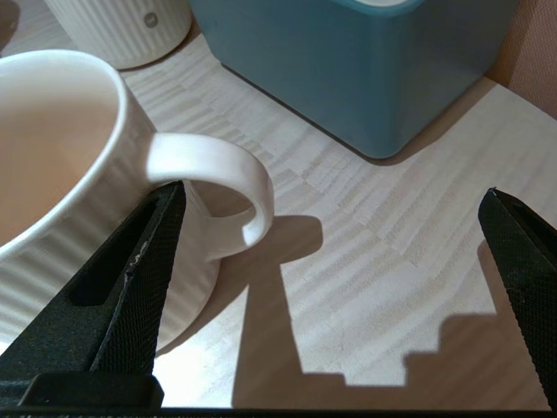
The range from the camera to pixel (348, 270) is 17cm.
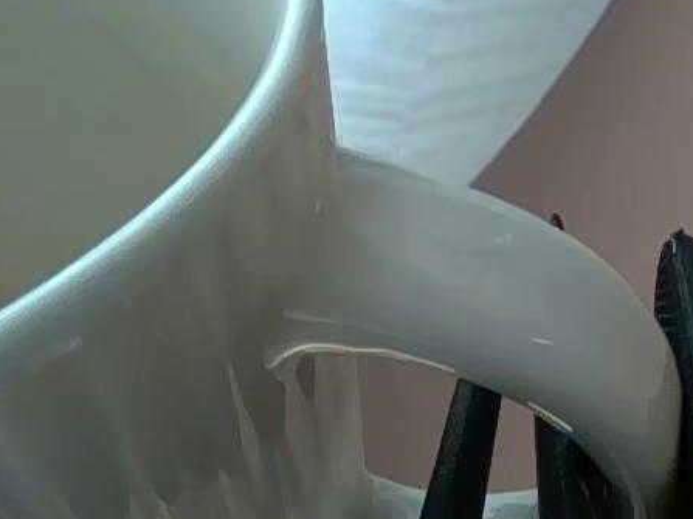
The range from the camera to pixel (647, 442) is 8cm.
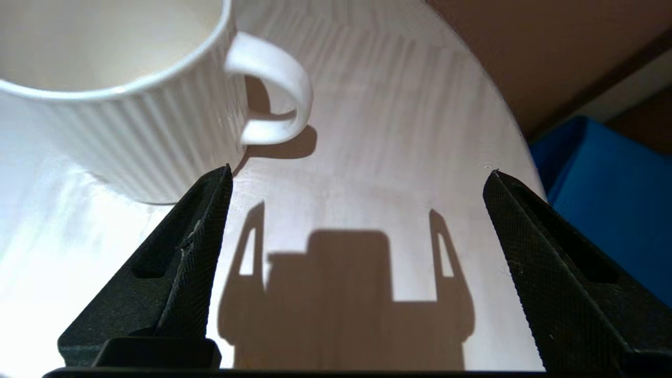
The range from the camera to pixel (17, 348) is 15cm.
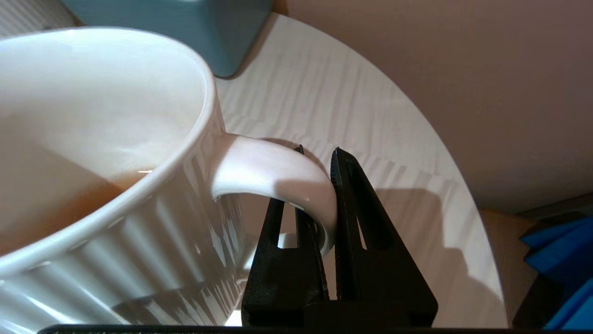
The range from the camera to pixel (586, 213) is 41cm.
